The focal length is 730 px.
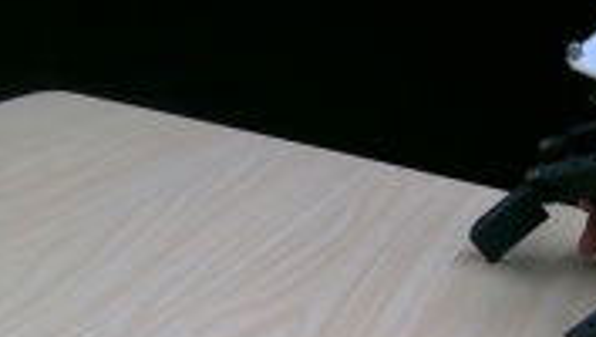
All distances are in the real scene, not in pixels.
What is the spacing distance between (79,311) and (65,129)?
0.884 ft

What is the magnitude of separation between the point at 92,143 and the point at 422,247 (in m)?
0.255

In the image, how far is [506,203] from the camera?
394 mm

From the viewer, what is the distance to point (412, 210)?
0.459 m

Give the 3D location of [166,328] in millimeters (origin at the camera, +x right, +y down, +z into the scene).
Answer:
(-58, 70, 311)

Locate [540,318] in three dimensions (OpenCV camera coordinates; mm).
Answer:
(113, 71, 351)

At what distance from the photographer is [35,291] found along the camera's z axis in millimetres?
330

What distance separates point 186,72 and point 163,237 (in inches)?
50.44

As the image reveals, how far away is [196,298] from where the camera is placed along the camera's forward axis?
13.30 inches

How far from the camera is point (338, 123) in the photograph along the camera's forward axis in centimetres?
146.7

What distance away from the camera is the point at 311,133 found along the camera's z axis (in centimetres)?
150.5

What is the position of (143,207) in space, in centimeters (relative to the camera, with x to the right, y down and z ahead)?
(-9.3, 2.3, 42.9)

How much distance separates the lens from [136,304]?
1.070 ft

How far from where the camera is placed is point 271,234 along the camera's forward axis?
1.349 feet

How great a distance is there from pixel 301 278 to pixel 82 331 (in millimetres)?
115

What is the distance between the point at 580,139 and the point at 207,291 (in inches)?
8.07

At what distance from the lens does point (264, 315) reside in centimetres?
32.9
